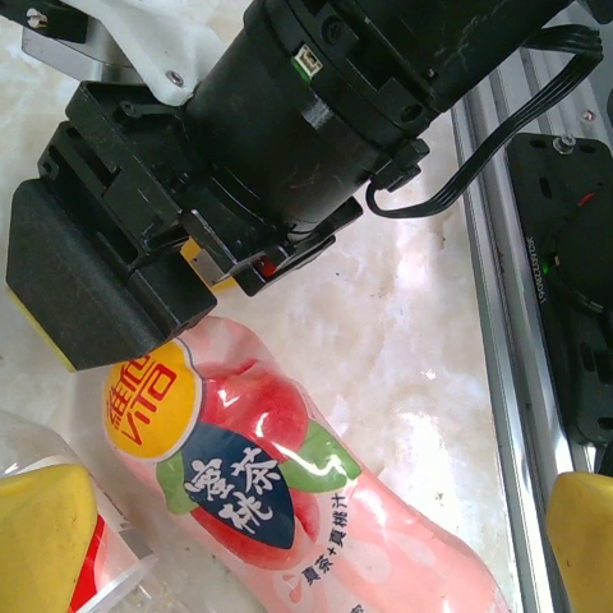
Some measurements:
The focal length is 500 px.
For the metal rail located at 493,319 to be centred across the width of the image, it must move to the left.
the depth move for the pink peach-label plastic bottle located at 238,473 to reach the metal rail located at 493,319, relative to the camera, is farther
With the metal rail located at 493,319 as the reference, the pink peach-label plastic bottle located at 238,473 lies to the left in the picture.
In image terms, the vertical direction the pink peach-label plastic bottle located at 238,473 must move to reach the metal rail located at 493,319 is up.
